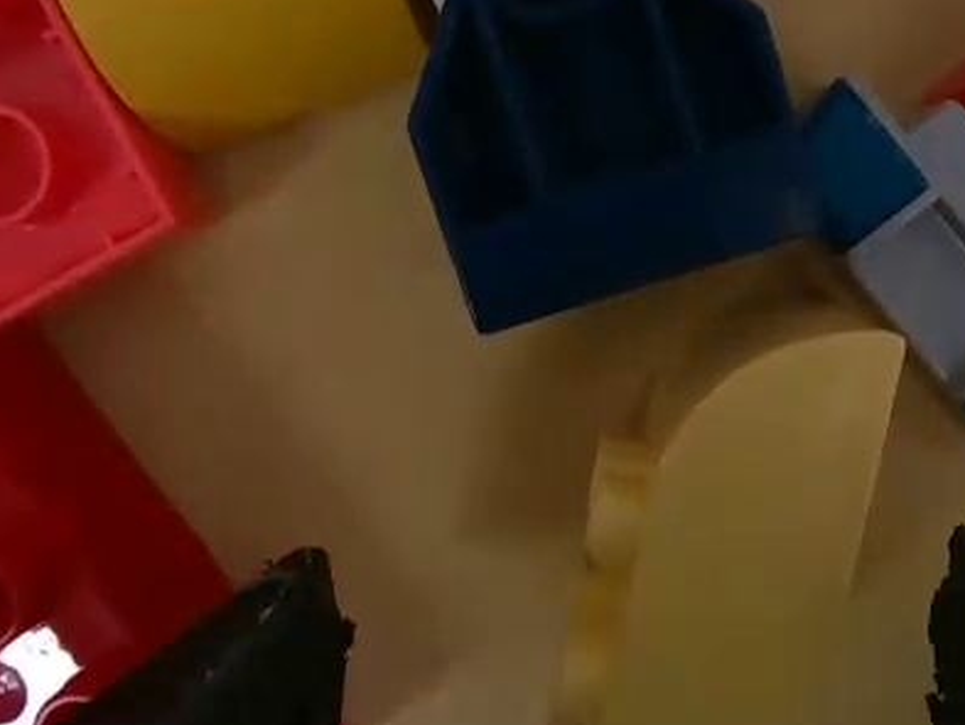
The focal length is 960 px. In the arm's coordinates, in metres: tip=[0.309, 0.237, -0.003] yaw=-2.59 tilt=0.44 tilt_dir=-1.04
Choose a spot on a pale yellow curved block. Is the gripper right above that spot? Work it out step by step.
Pale yellow curved block: at (745, 583)
Where the gripper would land: (632, 607)
Gap right in the image ≈ 0.010 m
Gap up in the image ≈ 0.005 m
Image right, in the arm's axes = (cos(yaw), sin(yaw)) = (cos(-2.59), sin(-2.59)) = (-0.852, -0.524)
Image up, in the arm's axes = (-sin(yaw), cos(yaw)) = (0.524, -0.852)
Move = gap right · image right + gap up · image up = 0.010 · (-0.852, -0.524) + 0.005 · (0.524, -0.852) = (-0.006, -0.010) m
New position = tip + move = (0.309, 0.237) + (-0.006, -0.010) = (0.303, 0.227) m
Length of the move = √((-0.006)² + (-0.010)²) = 0.012 m
Lined up (within 0.02 m)? 0.012 < 0.02, so yes
